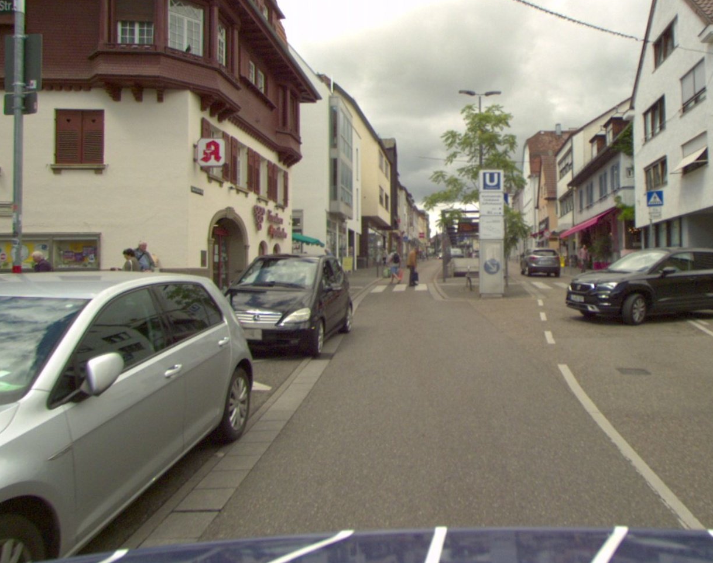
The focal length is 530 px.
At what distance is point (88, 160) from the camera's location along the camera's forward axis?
15.6 metres

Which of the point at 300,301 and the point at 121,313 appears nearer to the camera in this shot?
the point at 121,313

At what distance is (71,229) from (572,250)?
3765 centimetres

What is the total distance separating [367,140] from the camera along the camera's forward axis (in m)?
45.2

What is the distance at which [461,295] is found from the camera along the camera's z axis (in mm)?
18445

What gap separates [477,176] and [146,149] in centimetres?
1097

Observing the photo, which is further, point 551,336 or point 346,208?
point 346,208

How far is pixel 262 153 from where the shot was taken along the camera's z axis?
2075 cm

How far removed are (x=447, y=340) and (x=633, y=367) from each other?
3.59 meters

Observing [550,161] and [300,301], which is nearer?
[300,301]

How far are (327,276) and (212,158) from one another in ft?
23.7

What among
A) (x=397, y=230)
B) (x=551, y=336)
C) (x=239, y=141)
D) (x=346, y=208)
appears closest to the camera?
(x=551, y=336)

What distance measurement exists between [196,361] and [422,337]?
22.0ft

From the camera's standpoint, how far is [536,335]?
10121 mm

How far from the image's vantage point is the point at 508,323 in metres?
11.8

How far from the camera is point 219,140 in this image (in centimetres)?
1739

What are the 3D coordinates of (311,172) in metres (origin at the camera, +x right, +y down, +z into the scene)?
(-2.30, -6.13, 30.45)

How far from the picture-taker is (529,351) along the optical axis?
27.8 ft

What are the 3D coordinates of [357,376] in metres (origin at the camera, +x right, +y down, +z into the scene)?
(0.08, 1.31, 7.62)

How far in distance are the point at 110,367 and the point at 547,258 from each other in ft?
87.0

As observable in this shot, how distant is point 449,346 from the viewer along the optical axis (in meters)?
9.32

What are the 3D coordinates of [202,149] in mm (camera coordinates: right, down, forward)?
(-4085, -3661, 15495)

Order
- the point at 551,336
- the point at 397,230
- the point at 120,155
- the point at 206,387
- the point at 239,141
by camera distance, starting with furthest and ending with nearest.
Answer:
the point at 397,230, the point at 239,141, the point at 120,155, the point at 551,336, the point at 206,387
